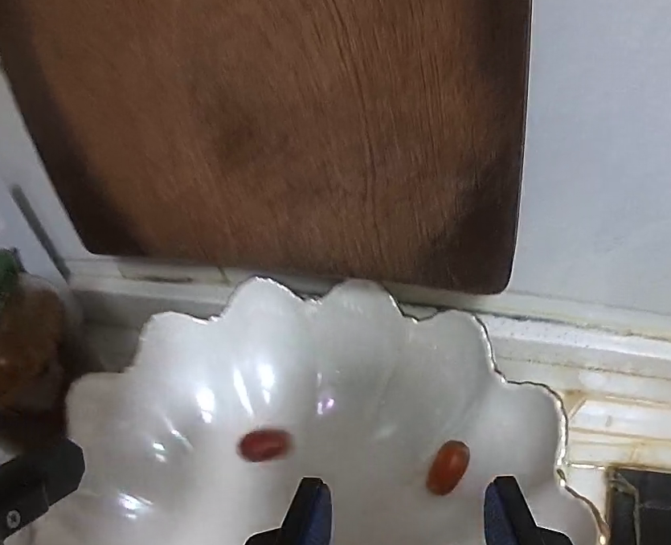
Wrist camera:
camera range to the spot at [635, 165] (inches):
7.1
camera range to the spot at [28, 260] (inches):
13.6
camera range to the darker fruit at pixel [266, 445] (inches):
10.5
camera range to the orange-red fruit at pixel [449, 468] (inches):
8.9
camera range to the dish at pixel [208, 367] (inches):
11.2
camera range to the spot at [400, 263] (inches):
8.7
